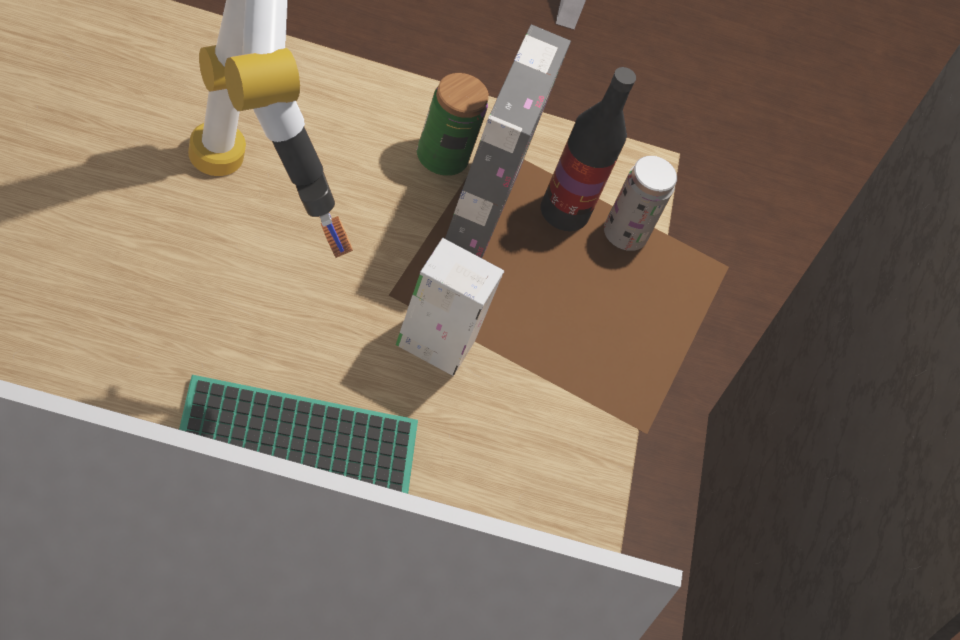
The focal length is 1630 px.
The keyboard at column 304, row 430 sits 210 cm from the camera.
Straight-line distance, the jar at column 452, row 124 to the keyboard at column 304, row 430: 50 cm.
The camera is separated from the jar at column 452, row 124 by 231 cm.
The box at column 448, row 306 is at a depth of 211 cm.
